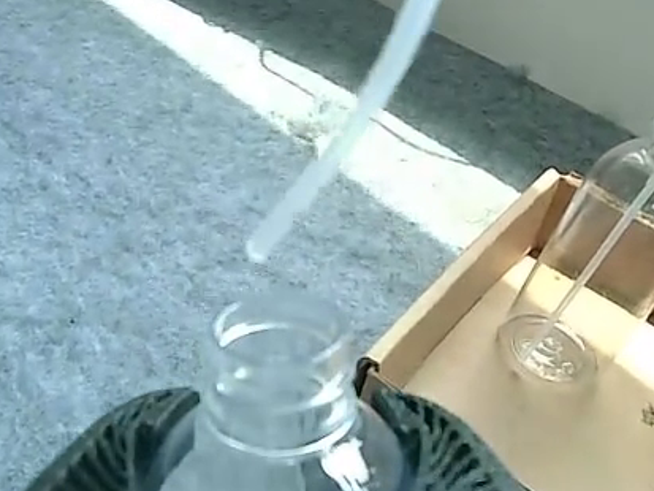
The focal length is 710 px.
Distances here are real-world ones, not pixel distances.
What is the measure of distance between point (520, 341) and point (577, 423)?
0.118 feet

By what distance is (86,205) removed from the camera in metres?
0.299

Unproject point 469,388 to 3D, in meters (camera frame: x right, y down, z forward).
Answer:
(0.052, 0.052, 0.261)

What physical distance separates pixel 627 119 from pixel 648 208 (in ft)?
0.797

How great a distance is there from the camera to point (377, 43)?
0.465m

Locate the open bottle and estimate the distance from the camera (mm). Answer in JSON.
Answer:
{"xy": [281, 358], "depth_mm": 101}

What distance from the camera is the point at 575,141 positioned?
1.370 feet

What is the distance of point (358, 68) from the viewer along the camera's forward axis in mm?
436

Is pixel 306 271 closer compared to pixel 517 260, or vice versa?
pixel 306 271

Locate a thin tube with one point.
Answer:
(372, 73)

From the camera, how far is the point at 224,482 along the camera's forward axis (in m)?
0.103

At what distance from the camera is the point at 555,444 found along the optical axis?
25.0 centimetres

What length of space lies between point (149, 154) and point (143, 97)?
0.164 ft

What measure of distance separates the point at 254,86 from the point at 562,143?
0.178 metres

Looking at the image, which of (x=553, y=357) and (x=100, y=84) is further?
(x=100, y=84)

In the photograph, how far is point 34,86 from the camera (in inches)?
14.11

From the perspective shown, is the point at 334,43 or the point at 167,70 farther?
the point at 334,43

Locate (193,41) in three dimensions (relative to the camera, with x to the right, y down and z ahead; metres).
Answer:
(-0.079, -0.120, 0.424)

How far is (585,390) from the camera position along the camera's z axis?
27.1cm
